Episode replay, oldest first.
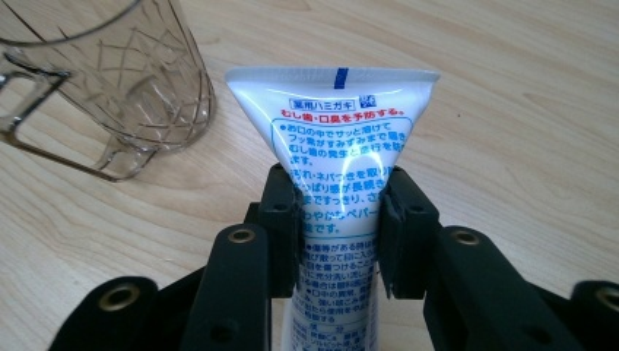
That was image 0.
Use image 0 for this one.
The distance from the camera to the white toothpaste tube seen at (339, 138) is 89 mm.
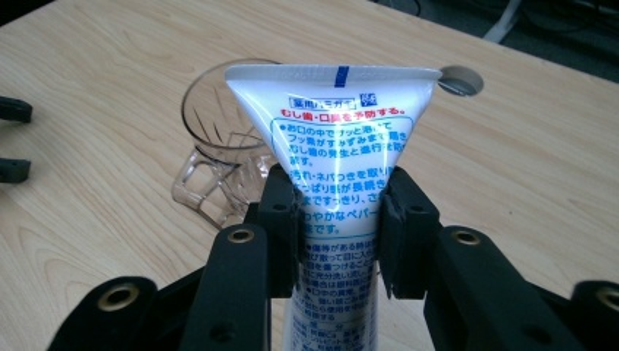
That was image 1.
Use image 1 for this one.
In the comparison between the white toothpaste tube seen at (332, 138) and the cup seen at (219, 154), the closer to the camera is the white toothpaste tube.
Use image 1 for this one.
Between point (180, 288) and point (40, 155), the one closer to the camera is point (180, 288).
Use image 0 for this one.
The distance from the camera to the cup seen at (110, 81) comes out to 143 mm.
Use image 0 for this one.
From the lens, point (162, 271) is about 180 mm away.
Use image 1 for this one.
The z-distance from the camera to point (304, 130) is 89 mm.
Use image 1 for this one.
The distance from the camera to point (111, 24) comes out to 425 mm.
